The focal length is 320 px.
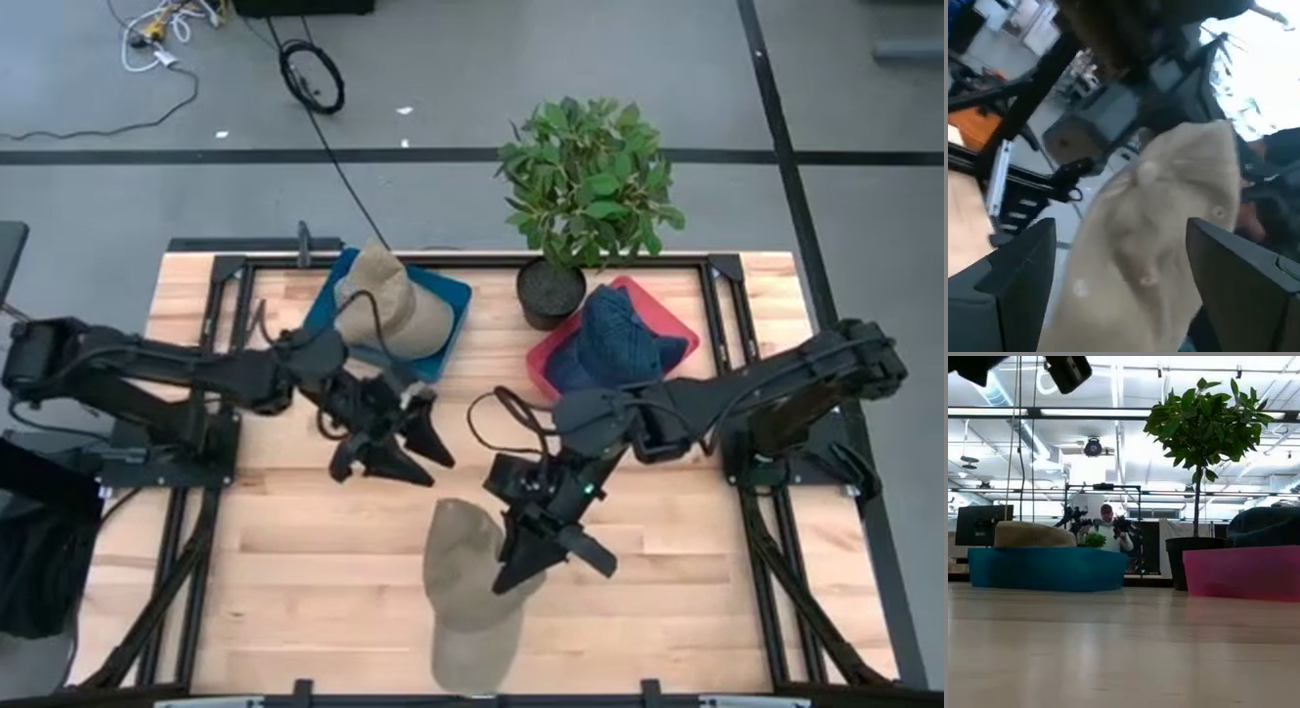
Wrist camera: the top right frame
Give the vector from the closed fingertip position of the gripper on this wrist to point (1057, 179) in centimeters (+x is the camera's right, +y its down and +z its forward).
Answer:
(-18.2, -1.1, 73.2)

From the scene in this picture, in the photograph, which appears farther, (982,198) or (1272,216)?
(1272,216)

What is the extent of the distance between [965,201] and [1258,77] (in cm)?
359.9

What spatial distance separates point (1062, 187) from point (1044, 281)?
759 millimetres

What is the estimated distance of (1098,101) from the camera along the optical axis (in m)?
0.149

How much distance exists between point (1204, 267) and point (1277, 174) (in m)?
0.673

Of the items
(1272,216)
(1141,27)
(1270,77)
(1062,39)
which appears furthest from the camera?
(1270,77)

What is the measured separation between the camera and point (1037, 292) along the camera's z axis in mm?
81

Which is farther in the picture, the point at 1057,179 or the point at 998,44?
the point at 998,44

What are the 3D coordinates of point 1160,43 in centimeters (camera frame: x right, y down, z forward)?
(2.0, -7.4, 18.1)

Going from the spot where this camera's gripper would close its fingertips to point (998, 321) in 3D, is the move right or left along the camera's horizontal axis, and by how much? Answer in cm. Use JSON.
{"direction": "left", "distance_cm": 2.3}

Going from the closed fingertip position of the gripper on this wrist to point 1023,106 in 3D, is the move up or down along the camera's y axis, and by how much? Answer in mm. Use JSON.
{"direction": "up", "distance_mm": 154}

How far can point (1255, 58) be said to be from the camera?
3504 mm

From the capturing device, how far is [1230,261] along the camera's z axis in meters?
0.081

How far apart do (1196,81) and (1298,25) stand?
149.85 inches

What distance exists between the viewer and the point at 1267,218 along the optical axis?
0.700 metres

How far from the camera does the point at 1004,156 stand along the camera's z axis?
2.038ft

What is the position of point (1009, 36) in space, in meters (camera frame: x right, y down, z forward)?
(-1.468, -1.792, 3.949)

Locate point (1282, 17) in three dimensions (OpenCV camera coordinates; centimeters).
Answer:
(157.3, -159.4, 332.8)

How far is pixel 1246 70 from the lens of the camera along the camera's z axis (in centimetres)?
356.1

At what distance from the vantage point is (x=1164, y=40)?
18.3 cm

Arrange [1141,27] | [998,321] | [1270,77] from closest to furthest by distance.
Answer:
[998,321] < [1141,27] < [1270,77]

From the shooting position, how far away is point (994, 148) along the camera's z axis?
2.045ft

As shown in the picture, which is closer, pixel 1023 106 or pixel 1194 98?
pixel 1194 98

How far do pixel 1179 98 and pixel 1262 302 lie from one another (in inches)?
5.56

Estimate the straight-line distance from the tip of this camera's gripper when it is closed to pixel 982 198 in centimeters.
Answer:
56.9

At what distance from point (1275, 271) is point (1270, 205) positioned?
0.680 meters
